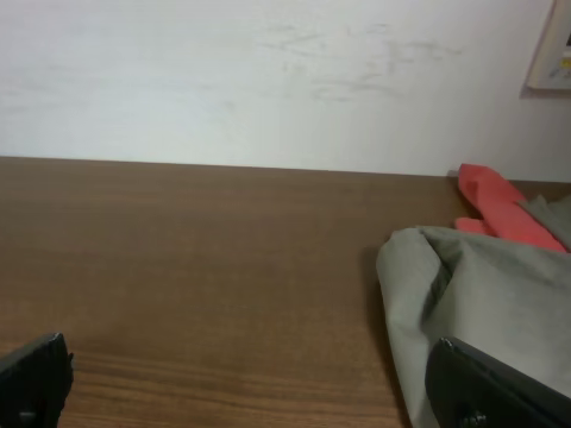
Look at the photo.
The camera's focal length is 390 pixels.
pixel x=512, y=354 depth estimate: 11.3 inches
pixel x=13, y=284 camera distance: 13.8 inches
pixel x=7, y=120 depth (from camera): 22.9 inches
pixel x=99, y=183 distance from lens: 21.6 inches
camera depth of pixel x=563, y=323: 12.5 inches
